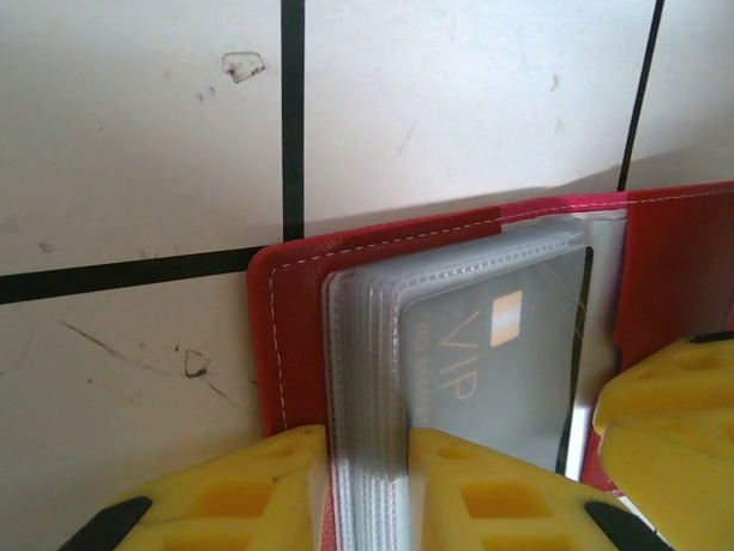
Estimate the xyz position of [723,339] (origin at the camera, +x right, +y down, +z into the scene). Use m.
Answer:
(0.104, 0.018, 0.138)

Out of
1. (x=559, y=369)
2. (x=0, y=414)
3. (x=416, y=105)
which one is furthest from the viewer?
(x=559, y=369)

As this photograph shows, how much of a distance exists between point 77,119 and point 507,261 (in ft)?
0.25

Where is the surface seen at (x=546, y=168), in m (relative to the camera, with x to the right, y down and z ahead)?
(0.043, -0.025, 0.113)

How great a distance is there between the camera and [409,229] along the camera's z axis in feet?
0.31

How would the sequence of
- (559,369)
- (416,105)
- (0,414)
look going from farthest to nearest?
(559,369)
(416,105)
(0,414)

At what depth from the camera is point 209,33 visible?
0.07m

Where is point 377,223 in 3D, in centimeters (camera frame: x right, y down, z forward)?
(0.2, -1.0, 9.2)

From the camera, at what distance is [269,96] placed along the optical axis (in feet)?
0.24

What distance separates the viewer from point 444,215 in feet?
0.32

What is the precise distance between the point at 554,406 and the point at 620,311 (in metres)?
0.03

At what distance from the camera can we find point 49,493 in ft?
0.24

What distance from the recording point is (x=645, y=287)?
134mm

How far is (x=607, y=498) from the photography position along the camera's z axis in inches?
2.59

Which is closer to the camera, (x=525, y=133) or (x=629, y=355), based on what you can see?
(x=525, y=133)

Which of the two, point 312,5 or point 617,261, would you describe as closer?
point 312,5

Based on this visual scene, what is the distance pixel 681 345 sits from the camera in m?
0.14

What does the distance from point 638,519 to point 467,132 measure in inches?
2.84

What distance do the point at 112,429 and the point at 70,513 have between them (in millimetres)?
16

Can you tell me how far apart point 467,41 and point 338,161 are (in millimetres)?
35

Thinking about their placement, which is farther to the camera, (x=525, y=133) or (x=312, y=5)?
(x=525, y=133)

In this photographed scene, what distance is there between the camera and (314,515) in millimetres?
72

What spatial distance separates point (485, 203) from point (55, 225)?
0.08 meters
